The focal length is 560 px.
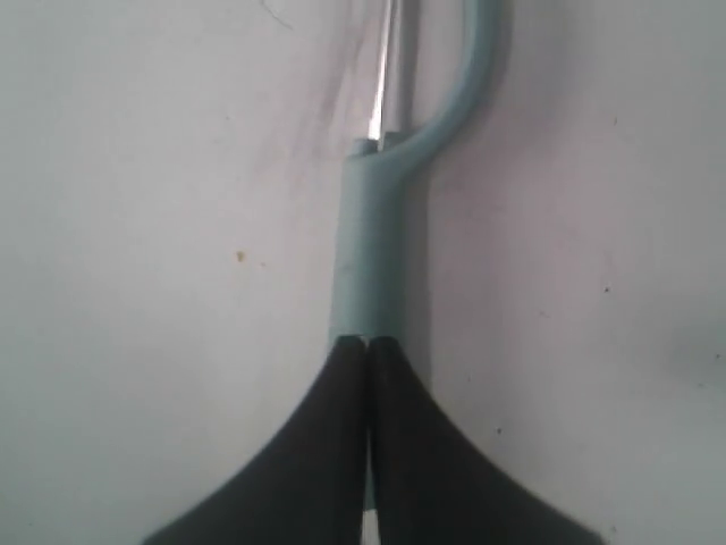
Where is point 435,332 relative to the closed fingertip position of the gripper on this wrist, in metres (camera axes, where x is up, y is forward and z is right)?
(0.011, 0.034, 0.019)

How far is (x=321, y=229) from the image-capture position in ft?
0.496

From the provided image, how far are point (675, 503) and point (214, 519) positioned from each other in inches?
5.88

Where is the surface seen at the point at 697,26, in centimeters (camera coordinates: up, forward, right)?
(5.3, 13.3, 7.9)

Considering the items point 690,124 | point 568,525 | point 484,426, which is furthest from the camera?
point 484,426

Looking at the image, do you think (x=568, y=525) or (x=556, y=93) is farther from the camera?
(x=556, y=93)

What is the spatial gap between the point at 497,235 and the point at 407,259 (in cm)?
2.4

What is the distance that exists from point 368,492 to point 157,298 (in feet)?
0.280

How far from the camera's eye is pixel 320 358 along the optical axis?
159 mm

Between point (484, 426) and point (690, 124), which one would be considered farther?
point (484, 426)

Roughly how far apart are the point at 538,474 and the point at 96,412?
13.0cm

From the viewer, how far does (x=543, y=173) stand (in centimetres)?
14.3

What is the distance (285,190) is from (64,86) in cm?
6.4

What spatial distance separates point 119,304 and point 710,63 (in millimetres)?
166

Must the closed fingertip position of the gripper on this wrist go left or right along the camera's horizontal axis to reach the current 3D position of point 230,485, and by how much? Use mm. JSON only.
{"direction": "left", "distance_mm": 18}

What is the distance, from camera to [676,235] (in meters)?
0.144

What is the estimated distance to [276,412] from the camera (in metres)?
0.163

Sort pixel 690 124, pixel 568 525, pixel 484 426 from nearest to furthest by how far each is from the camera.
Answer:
pixel 568 525 < pixel 690 124 < pixel 484 426

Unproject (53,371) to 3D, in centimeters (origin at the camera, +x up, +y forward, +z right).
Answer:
(-3.6, 16.6, -9.1)

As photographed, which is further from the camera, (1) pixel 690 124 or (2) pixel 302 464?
(1) pixel 690 124

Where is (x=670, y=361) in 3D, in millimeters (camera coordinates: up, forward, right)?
(-30, 150, 82)

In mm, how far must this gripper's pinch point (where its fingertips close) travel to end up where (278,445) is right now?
44

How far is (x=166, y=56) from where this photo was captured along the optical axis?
14.5 cm

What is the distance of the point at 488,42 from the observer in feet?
0.440

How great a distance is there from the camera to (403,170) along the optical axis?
0.466ft

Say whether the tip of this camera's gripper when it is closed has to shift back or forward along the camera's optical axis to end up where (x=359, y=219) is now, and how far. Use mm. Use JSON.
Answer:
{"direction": "forward", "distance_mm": 23}

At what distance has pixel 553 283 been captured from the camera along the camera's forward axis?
14.9 cm
